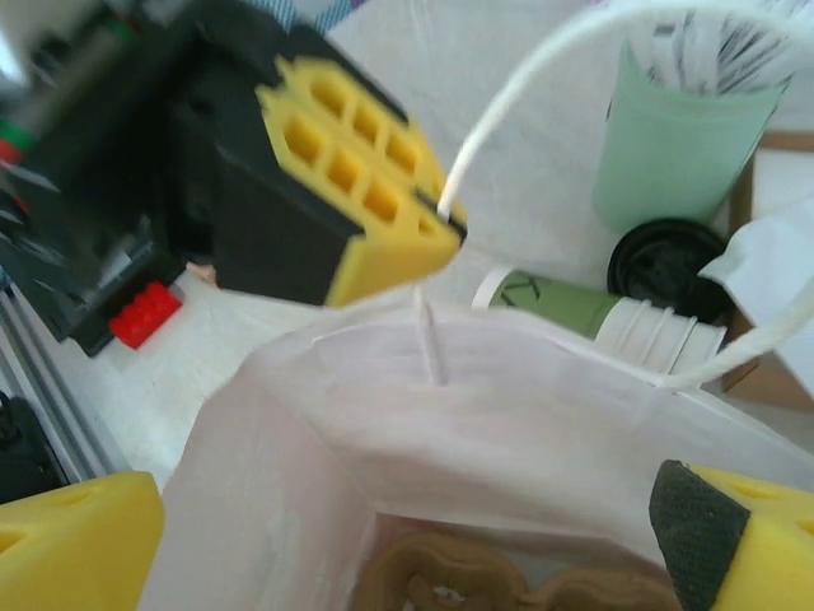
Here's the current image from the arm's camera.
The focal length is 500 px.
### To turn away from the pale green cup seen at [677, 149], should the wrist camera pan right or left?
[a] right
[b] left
b

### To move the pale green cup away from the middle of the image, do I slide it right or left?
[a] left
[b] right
b

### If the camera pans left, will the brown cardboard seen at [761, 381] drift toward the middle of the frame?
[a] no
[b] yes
a

